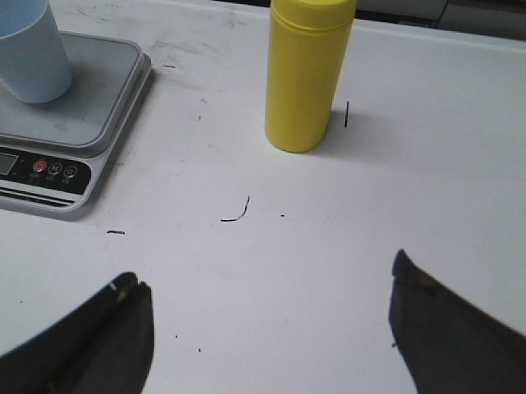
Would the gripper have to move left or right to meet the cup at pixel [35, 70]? left
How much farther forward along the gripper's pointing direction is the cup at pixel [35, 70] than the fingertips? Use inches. 10.2
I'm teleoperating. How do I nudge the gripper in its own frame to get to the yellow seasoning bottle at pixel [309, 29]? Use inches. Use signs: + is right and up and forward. 1.2, 2.9, 8.3
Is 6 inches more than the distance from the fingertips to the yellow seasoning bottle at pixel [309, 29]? no
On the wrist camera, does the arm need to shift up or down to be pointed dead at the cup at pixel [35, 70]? up
